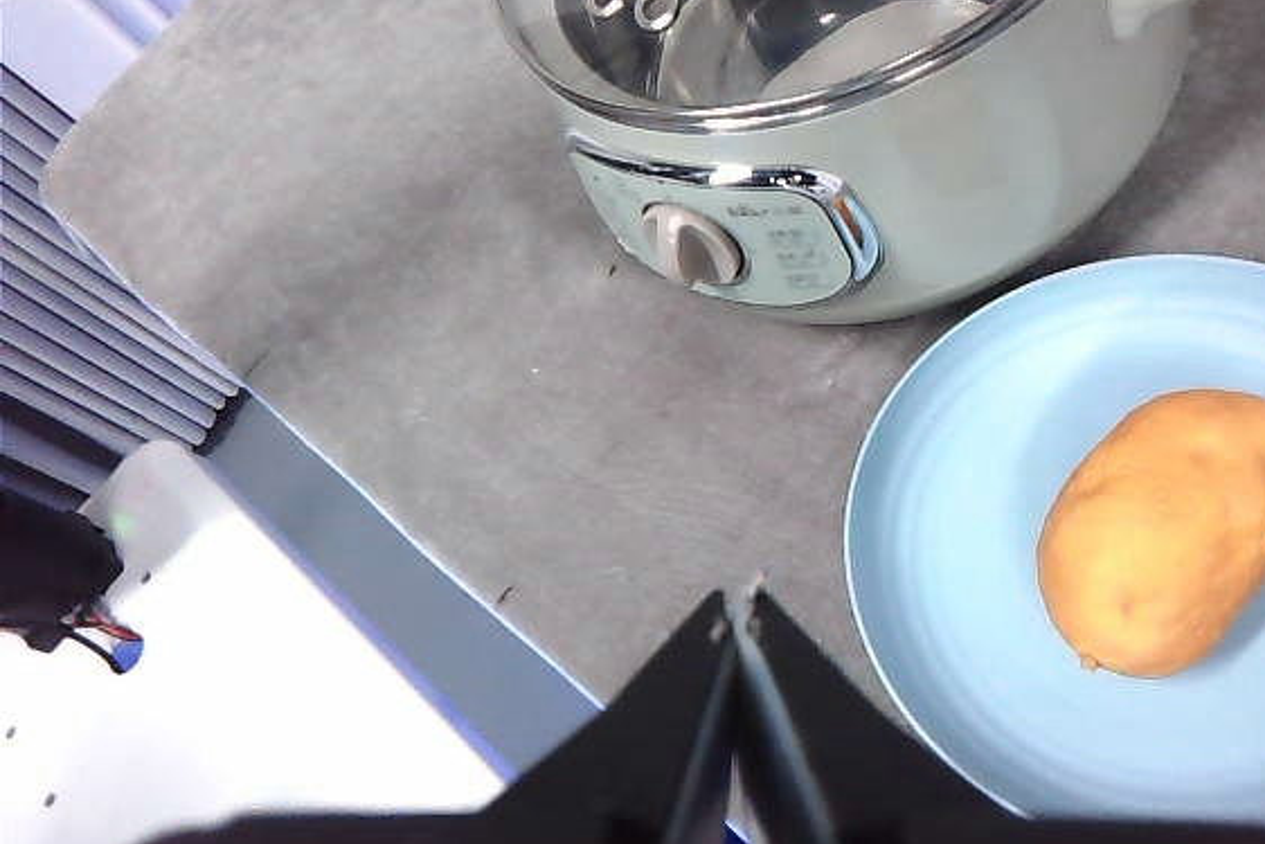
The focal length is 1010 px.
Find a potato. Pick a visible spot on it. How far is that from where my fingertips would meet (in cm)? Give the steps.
Where the fingertips would meet: at (737, 615), depth: about 13.4 cm
Potato: at (1162, 534), depth: about 28.5 cm
Ahead = object depth - fingertip depth = 28.5 - 13.4 = 15.1 cm
Right of the fingertips: about 11.9 cm
Down from the fingertips: about 0.6 cm
Total distance = sqrt(ahead^2 + right^2 + down^2) = sqrt(15.1^2 + 11.9^2 + 0.6^2) = 19.2 cm
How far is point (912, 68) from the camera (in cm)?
29.2
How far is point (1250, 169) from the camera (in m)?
0.393
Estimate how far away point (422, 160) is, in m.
0.571
